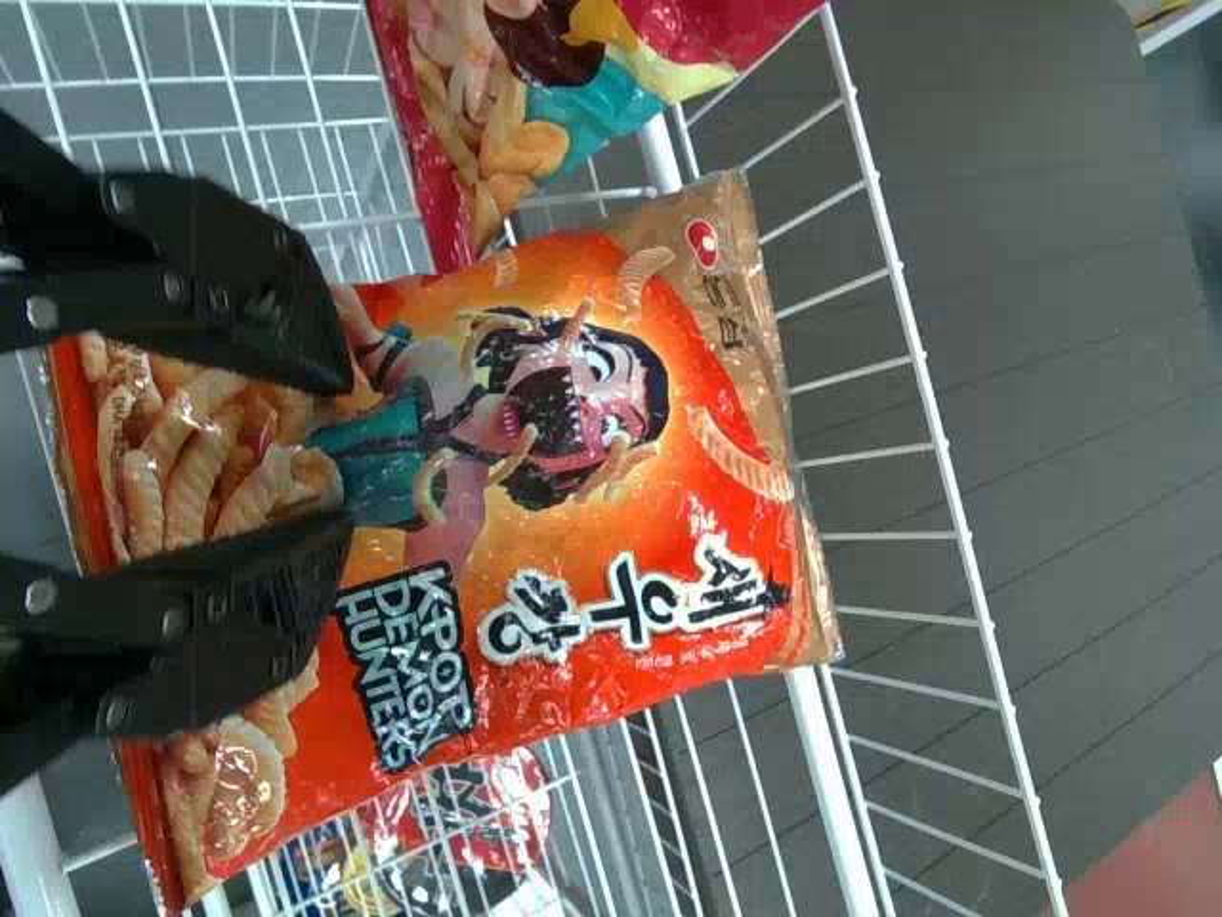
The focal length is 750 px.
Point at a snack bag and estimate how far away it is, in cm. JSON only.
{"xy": [554, 453], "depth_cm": 20.1}
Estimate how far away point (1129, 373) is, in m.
0.729
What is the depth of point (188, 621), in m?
0.124
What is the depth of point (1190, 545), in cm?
74.0
